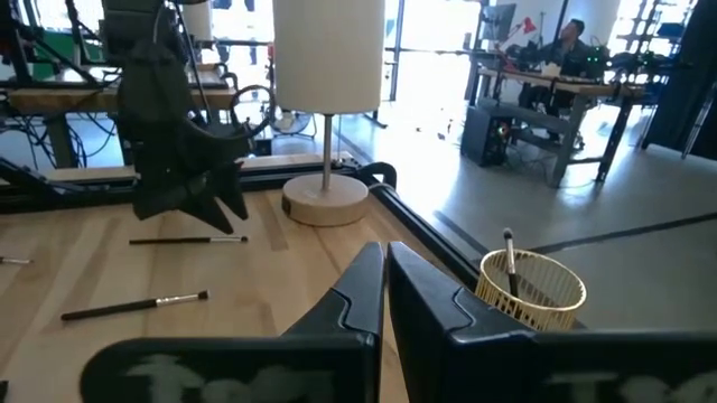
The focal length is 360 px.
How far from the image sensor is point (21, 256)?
43.6 centimetres

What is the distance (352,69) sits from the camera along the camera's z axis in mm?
467

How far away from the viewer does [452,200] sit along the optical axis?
2.706 m

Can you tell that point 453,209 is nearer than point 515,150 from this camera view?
Yes

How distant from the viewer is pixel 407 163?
3.395 m

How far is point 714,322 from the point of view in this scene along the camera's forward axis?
1.643 meters

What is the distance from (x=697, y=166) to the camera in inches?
147.96

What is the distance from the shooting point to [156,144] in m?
0.411

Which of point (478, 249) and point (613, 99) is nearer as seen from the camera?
point (478, 249)

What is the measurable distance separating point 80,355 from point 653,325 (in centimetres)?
208.5

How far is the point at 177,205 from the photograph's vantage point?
390 millimetres

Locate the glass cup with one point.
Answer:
[532,288]

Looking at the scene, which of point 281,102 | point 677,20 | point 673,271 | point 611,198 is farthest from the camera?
point 677,20

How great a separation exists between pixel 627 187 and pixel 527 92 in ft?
4.057

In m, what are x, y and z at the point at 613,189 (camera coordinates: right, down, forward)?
(2.193, -0.071, 3.078)

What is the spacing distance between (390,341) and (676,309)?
6.736 feet

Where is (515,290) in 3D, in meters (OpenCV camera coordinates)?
(0.129, 0.075, 0.294)

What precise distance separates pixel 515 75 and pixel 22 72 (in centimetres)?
339.9
